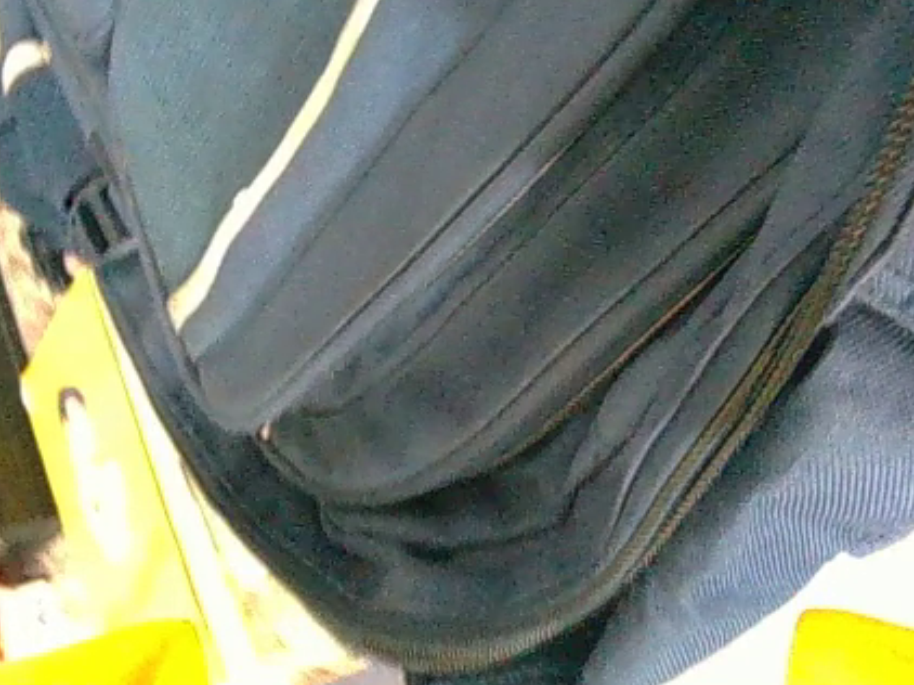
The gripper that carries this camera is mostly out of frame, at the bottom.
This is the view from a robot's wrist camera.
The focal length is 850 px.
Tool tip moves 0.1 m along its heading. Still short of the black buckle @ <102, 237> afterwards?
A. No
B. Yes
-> B. Yes
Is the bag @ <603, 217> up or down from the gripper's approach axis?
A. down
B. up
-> B. up
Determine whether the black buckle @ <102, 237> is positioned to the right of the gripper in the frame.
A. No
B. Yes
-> A. No
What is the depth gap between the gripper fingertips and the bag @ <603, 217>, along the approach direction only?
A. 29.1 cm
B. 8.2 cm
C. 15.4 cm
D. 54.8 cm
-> B. 8.2 cm
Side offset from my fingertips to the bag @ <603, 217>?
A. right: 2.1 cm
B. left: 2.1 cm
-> A. right: 2.1 cm
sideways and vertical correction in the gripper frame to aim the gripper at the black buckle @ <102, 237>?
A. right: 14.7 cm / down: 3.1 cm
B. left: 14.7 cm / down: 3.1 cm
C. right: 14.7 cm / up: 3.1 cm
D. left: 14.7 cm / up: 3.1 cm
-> B. left: 14.7 cm / down: 3.1 cm
